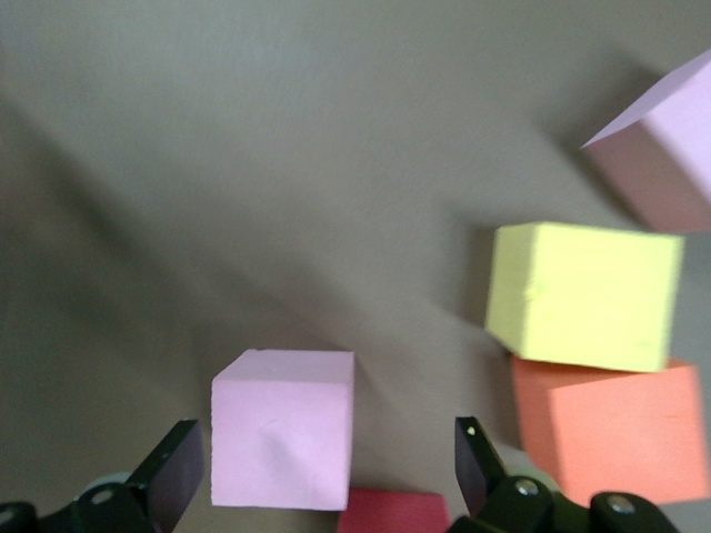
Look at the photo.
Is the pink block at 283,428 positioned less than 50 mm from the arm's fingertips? Yes.
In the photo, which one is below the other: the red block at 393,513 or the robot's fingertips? The red block at 393,513.
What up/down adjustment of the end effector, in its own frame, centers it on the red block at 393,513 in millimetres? 80 down
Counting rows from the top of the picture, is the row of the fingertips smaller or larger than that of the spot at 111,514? Smaller.
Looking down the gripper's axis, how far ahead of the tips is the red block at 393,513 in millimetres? 58
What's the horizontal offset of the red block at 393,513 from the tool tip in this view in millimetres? 31 right
